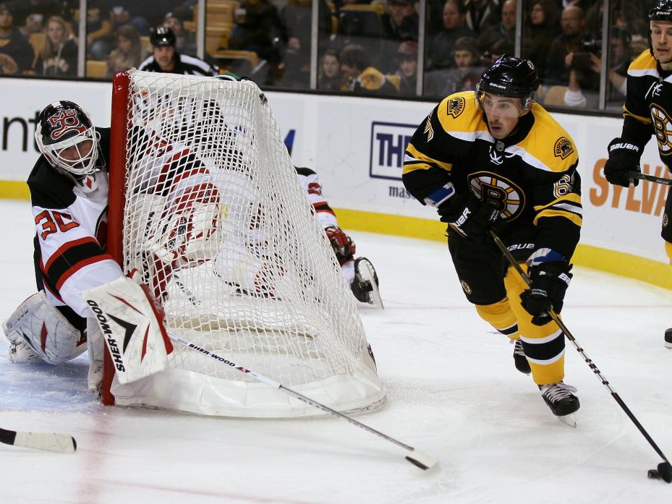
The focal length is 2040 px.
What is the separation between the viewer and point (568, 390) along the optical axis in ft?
18.7

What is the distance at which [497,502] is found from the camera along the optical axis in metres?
4.63

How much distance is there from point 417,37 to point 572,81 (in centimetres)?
177

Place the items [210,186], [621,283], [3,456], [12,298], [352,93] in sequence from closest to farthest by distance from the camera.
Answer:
1. [3,456]
2. [210,186]
3. [12,298]
4. [621,283]
5. [352,93]

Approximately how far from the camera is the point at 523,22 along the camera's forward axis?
1249 centimetres

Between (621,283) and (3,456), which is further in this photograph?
(621,283)

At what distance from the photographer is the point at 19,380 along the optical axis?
20.3 feet

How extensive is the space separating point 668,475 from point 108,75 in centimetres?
1083

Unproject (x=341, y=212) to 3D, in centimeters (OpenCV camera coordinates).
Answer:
(4, -25, 1319)

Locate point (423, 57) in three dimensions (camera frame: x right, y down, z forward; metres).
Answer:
(0.57, -1.28, 13.34)

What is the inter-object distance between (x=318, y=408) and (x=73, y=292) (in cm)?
73

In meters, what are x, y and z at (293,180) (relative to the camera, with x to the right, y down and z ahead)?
(-0.13, -0.22, 6.23)

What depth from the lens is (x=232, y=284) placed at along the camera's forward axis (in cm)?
589

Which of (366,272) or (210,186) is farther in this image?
(366,272)

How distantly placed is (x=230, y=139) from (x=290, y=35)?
864 centimetres

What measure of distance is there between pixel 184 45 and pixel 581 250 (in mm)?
4839

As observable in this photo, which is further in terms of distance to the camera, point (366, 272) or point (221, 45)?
point (221, 45)

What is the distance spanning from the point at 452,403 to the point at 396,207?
22.1 ft

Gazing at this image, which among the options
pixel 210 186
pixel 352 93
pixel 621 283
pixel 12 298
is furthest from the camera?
pixel 352 93

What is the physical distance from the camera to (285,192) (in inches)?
243

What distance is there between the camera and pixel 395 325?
27.1 feet

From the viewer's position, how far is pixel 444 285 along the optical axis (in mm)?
9976

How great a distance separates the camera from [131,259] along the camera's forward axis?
5622 mm
